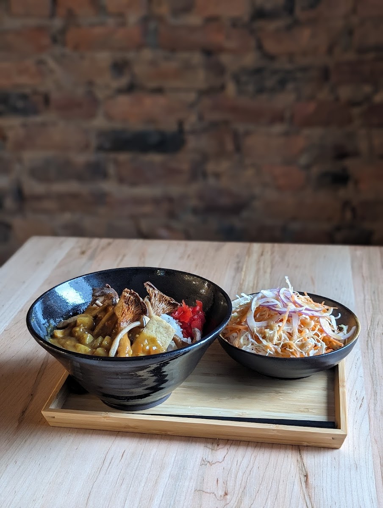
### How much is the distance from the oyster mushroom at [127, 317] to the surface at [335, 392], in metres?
0.228

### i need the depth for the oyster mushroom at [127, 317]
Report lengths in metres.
0.857

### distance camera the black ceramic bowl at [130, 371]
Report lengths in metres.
0.788

